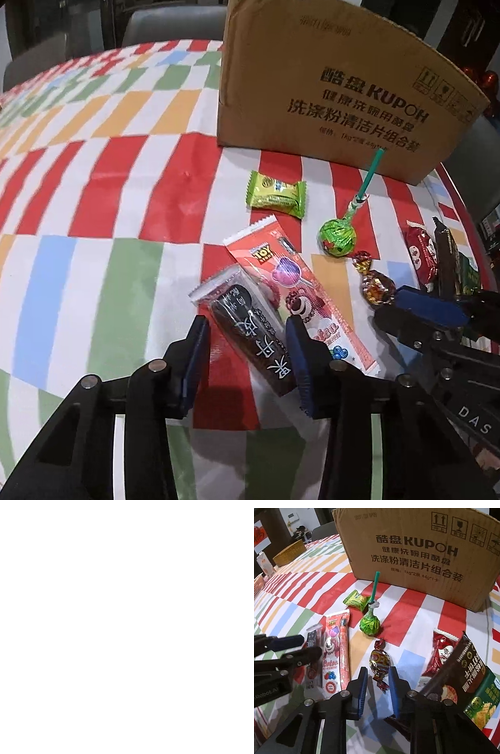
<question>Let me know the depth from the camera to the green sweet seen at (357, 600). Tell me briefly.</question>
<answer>Depth: 174 millimeters.</answer>
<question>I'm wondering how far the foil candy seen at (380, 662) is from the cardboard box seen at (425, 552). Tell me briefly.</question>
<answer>I get 139 millimeters.</answer>
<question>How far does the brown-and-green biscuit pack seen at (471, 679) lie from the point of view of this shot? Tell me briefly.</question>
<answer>The depth is 89 millimeters.</answer>
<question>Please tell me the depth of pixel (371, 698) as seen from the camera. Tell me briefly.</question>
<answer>About 117 millimeters from the camera.</answer>
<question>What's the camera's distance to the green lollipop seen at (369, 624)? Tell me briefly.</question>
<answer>Looks like 141 millimeters.</answer>
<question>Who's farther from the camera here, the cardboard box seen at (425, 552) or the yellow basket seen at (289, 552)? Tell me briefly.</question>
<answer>It's the yellow basket.</answer>
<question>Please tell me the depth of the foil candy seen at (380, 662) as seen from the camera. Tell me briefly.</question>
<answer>The foil candy seen at (380, 662) sits about 122 millimeters away.</answer>
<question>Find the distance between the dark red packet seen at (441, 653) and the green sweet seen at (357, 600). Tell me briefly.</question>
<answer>It comes to 132 millimeters.</answer>
